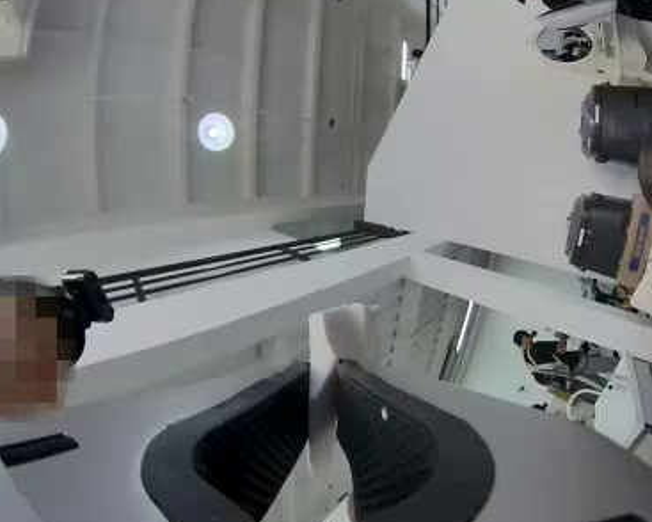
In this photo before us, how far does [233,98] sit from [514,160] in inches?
163.64

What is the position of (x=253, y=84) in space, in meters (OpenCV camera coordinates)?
(-1.262, -3.033, 3.944)

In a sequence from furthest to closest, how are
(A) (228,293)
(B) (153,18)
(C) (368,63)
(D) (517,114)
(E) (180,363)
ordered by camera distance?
(C) (368,63) > (B) (153,18) > (D) (517,114) > (A) (228,293) > (E) (180,363)

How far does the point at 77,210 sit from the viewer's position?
112.07 inches

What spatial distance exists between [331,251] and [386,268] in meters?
0.871

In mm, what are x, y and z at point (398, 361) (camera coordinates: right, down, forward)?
(921, 1284, 3286)

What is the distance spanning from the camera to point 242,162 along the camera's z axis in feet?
14.172

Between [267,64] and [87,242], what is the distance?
403.2 cm

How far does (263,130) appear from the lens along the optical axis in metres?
4.366

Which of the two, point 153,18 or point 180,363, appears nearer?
point 180,363

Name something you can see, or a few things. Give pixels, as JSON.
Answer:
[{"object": "thin white flat strip", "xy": [327, 448]}]

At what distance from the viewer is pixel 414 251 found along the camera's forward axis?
2.459 meters

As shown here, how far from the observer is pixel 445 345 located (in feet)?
14.709

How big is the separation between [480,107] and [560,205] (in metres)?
1.235

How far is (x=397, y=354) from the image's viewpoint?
3.276 meters

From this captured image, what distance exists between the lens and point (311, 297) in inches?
63.26

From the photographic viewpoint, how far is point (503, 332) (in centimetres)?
409.2

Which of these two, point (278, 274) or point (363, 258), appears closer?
point (278, 274)
